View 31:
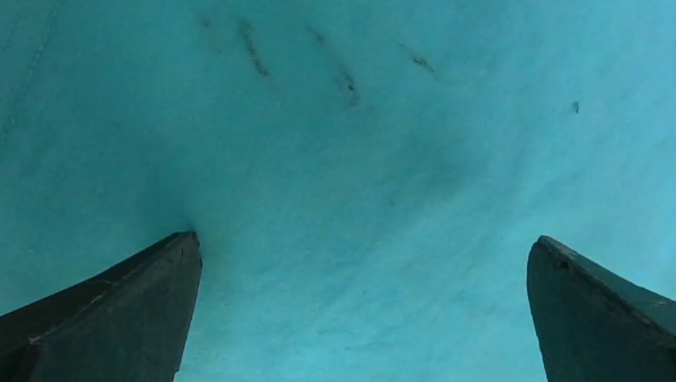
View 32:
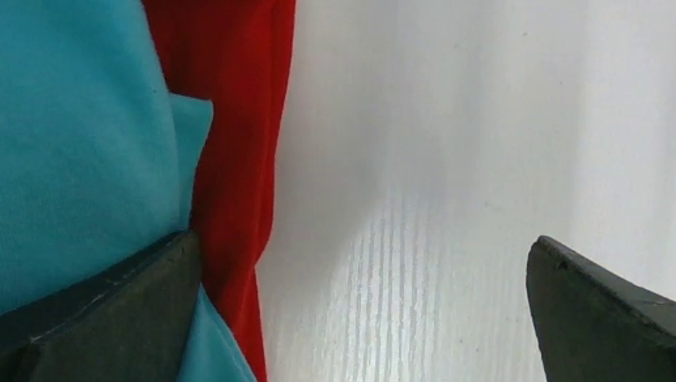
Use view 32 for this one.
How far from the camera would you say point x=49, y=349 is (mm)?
82 millimetres
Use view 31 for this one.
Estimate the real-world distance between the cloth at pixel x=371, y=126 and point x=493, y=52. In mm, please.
42 millimetres
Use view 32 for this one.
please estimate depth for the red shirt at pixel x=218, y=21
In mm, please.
143 millimetres
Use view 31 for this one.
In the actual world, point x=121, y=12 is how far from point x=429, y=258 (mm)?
111 millimetres
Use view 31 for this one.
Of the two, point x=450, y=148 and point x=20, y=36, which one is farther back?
point x=450, y=148
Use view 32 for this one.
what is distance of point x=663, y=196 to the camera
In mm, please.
232 millimetres
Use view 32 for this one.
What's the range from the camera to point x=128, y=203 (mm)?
118 millimetres
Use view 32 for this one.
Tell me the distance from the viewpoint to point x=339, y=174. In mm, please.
187 millimetres
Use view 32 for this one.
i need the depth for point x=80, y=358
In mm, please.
91 millimetres
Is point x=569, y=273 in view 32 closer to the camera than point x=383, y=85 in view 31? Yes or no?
yes
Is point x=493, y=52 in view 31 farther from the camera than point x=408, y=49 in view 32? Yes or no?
no
